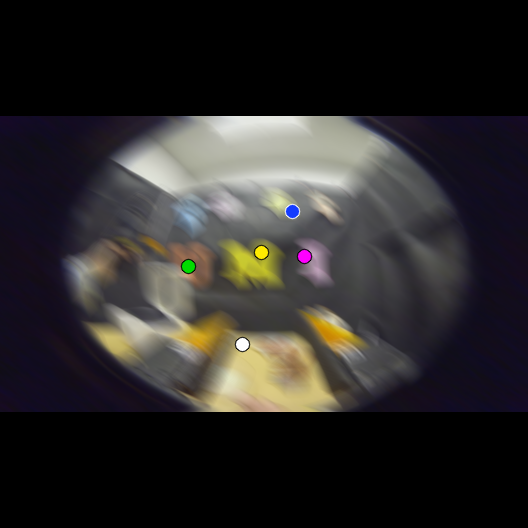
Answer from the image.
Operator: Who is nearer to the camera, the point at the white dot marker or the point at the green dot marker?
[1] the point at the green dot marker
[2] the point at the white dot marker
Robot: [2] the point at the white dot marker
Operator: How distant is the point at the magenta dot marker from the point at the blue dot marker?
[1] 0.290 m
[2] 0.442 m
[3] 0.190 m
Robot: [2] 0.442 m
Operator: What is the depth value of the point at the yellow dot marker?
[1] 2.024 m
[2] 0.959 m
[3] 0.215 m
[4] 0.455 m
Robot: [2] 0.959 m
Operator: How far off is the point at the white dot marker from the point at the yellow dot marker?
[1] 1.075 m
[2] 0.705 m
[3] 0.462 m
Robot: [2] 0.705 m
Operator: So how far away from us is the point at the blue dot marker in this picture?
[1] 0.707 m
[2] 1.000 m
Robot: [2] 1.000 m
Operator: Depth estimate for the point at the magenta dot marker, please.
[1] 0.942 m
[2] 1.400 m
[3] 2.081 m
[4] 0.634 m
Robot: [1] 0.942 m
